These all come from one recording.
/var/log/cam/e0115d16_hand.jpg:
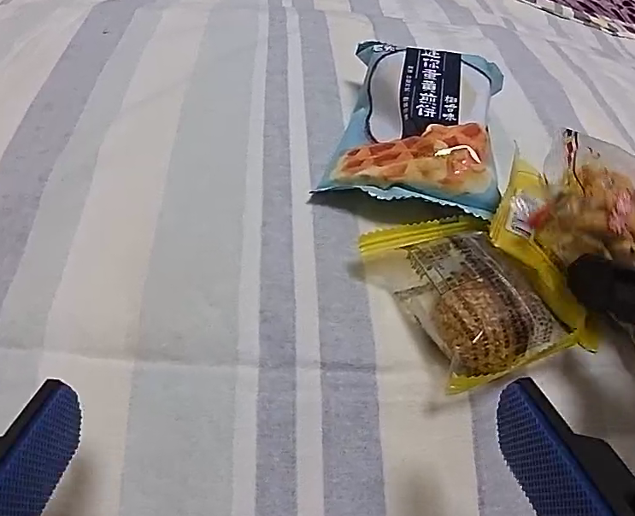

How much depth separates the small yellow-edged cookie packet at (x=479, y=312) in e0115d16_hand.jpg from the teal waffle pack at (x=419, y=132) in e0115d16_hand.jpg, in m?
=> The teal waffle pack at (x=419, y=132) in e0115d16_hand.jpg sits 0.049 meters further back.
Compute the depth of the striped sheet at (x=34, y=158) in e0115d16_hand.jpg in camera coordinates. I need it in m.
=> It's 0.205 meters away.
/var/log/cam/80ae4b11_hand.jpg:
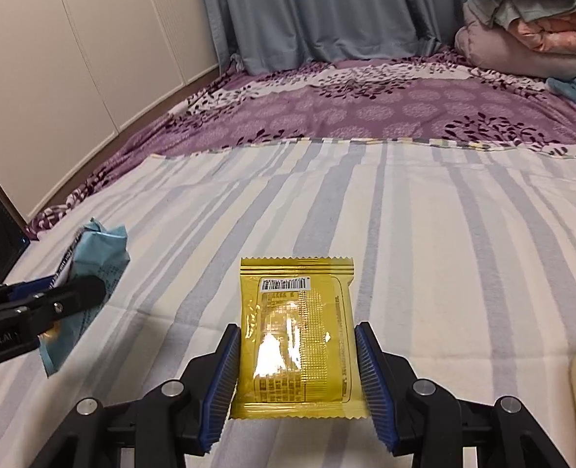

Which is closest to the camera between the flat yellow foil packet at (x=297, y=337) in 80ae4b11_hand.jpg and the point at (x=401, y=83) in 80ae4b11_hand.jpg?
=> The flat yellow foil packet at (x=297, y=337) in 80ae4b11_hand.jpg is closest.
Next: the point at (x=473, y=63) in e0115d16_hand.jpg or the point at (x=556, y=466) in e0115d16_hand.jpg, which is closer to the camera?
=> Looks like the point at (x=556, y=466) in e0115d16_hand.jpg.
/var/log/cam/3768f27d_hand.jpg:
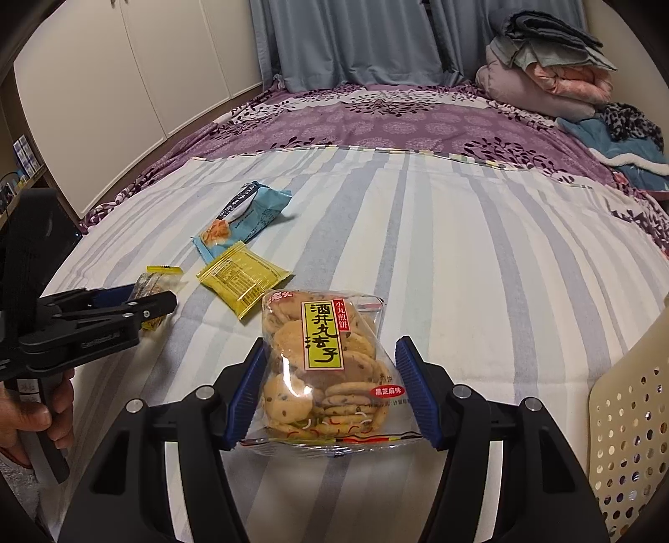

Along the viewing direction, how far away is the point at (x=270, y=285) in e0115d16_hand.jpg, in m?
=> Maybe 0.184 meters.
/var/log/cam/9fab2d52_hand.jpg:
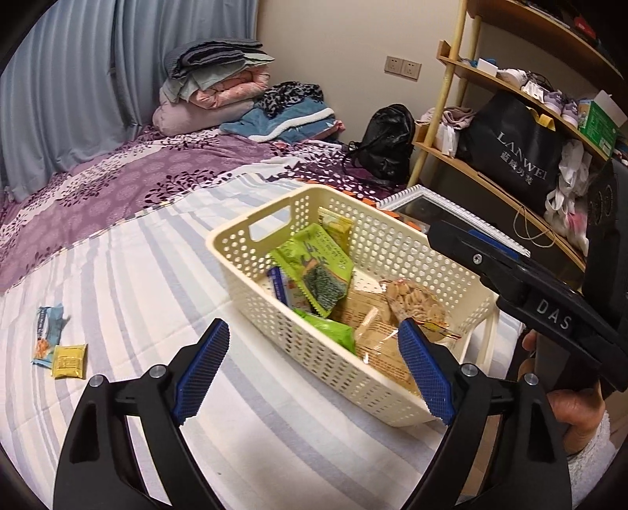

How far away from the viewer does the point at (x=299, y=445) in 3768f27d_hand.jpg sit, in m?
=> Somewhere near 0.084 meters.
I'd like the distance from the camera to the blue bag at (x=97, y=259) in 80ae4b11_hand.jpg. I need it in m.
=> Close to 0.152 meters.
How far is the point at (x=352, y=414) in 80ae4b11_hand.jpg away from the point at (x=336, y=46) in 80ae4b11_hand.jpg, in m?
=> Roughly 1.459 meters.
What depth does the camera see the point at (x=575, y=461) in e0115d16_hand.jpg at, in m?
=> The camera is 0.080 meters from the point at (x=575, y=461) in e0115d16_hand.jpg.
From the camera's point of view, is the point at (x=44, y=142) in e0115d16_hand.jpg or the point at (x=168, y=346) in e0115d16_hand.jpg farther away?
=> the point at (x=44, y=142) in e0115d16_hand.jpg
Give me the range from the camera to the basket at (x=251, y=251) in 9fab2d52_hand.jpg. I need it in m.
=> 0.288 meters from the camera.
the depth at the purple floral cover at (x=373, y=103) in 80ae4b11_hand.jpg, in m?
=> Maybe 0.741 meters.
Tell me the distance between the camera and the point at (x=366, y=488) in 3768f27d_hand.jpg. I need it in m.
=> The camera is 0.093 meters from the point at (x=366, y=488) in 3768f27d_hand.jpg.
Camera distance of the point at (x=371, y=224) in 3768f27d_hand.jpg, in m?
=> About 0.232 meters from the camera.
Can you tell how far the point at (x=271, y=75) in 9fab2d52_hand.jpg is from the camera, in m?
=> Somewhere near 1.250 meters.
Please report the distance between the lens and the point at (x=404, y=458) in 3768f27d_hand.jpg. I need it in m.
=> Depth: 0.102 meters.
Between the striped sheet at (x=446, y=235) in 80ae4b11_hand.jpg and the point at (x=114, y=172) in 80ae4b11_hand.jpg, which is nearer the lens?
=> The striped sheet at (x=446, y=235) in 80ae4b11_hand.jpg, I think.
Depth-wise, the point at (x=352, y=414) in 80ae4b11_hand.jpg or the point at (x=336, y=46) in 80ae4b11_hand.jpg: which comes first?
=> the point at (x=352, y=414) in 80ae4b11_hand.jpg
